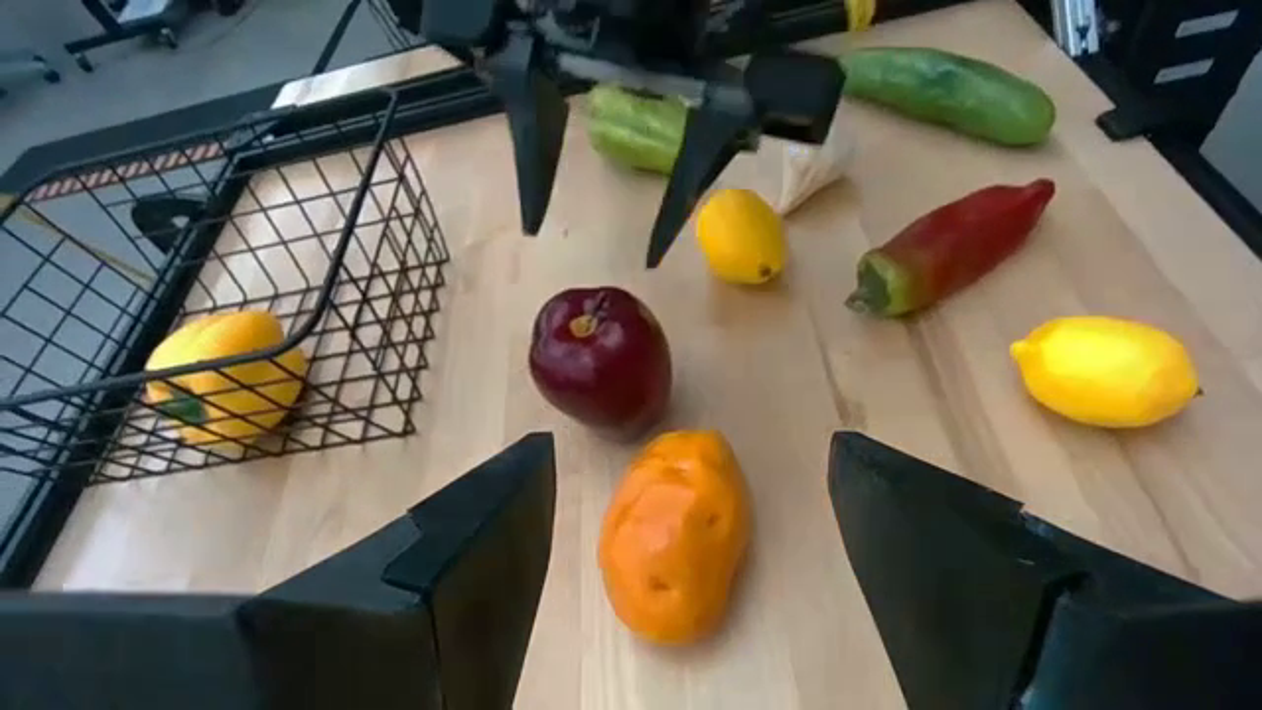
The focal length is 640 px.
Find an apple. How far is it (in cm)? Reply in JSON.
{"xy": [598, 338], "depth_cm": 29.8}
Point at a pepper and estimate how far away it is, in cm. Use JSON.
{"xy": [953, 245], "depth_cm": 34.7}
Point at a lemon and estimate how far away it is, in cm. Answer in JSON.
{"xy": [1107, 365], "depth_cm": 27.2}
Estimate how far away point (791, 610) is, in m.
0.279
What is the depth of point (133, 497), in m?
0.409
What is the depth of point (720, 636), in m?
0.279
